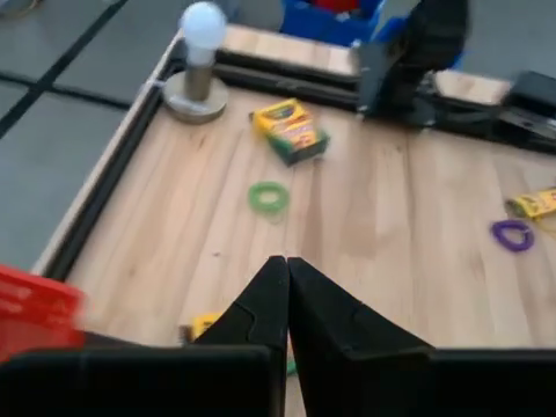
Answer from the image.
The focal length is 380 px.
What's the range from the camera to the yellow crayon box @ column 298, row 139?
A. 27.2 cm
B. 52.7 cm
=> B
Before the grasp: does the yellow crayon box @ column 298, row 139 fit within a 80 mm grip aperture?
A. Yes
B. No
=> B
